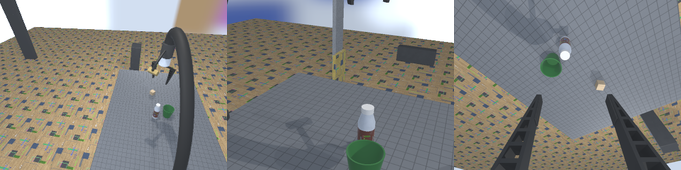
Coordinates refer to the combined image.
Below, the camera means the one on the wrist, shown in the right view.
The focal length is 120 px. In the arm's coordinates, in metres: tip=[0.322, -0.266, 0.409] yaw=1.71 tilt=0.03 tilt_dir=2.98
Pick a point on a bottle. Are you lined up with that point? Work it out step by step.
Bottle: pixel (565, 48)
Going straight down, the gripper lands at: (568, 30)
Gap right in the image ≈ -0.012 m
Gap up in the image ≈ -0.026 m
Image right, in the arm's axes = (cos(yaw), sin(yaw)) = (cos(1.71), sin(1.71)) = (-0.139, 0.990)
Image up, in the arm's axes = (-sin(yaw), cos(yaw)) = (-0.990, -0.139)
Move = gap right * image right + gap up * image up = -0.012 * (-0.139, 0.990) + (-0.026) * (-0.990, -0.139) = (0.027, -0.008) m
Goal = tip + move = (0.322, -0.266) + (0.027, -0.008) = (0.349, -0.274) m
Distance to move = sqrt(0.027^2 + (-0.008)^2) = 0.028 m
Lined up (within 0.02 m)? 0.028 >= 0.02, so no
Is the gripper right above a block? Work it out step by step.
Block: pixel (599, 85)
Going straight down, the gripper lands at: (568, 30)
Gap right in the image ≈ 0.149 m
Gap up in the image ≈ -0.231 m
Image right, in the arm's axes = (cos(yaw), sin(yaw)) = (cos(1.71), sin(1.71)) = (-0.139, 0.990)
Image up, in the arm's axes = (-sin(yaw), cos(yaw)) = (-0.990, -0.139)
Move = gap right * image right + gap up * image up = 0.149 * (-0.139, 0.990) + (-0.231) * (-0.990, -0.139) = (0.208, 0.180) m
Goal = tip + move = (0.322, -0.266) + (0.208, 0.180) = (0.530, -0.086) m
Distance to move = sqrt(0.208^2 + 0.180^2) = 0.275 m
Lined up (within 0.02 m)? 0.275 >= 0.02, so no
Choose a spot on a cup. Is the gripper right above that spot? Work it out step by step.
Cup: pixel (551, 65)
Going straight down, the gripper lands at: (568, 30)
Gap right in the image ≈ -0.073 m
Gap up in the image ≈ -0.141 m
Image right, in the arm's axes = (cos(yaw), sin(yaw)) = (cos(1.71), sin(1.71)) = (-0.139, 0.990)
Image up, in the arm's axes = (-sin(yaw), cos(yaw)) = (-0.990, -0.139)
Move = gap right * image right + gap up * image up = -0.073 * (-0.139, 0.990) + (-0.141) * (-0.990, -0.139) = (0.150, -0.053) m
Goal = tip + move = (0.322, -0.266) + (0.150, -0.053) = (0.472, -0.319) m
Distance to move = sqrt(0.150^2 + (-0.053)^2) = 0.159 m
Lined up (within 0.02 m)? 0.159 >= 0.02, so no
